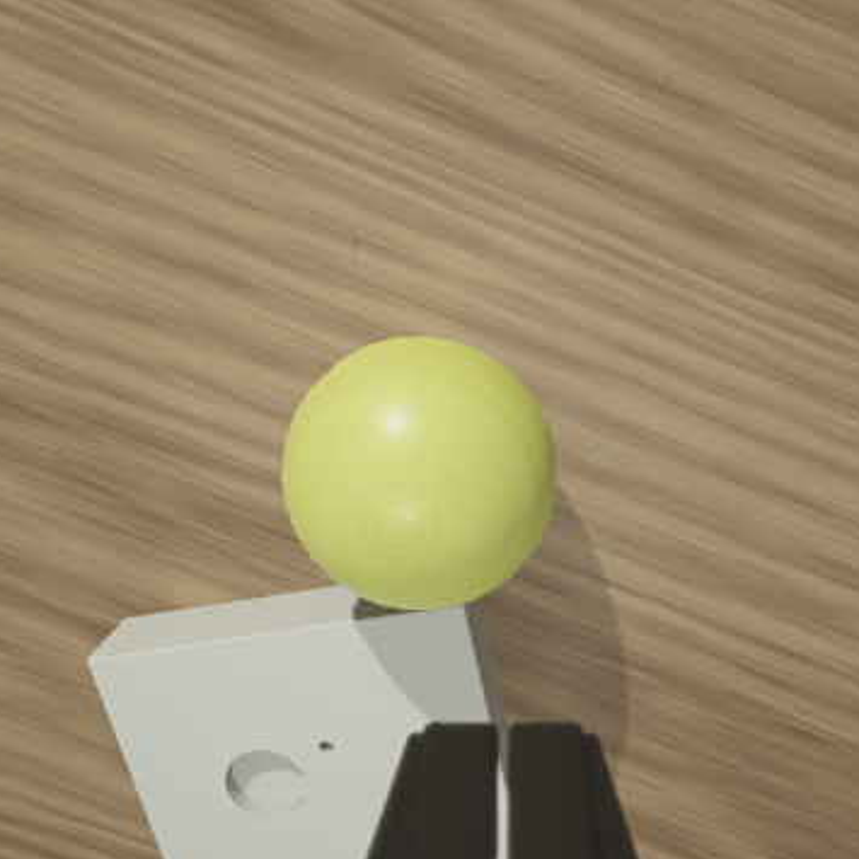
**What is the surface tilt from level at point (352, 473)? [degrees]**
25°.

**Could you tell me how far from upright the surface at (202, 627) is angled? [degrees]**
0°.

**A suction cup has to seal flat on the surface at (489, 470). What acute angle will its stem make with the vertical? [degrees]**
40°.

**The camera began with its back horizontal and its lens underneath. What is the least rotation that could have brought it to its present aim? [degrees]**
18°.

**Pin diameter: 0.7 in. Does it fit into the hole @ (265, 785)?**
Yes.

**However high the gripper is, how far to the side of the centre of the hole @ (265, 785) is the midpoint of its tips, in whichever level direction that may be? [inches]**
5.4 in.

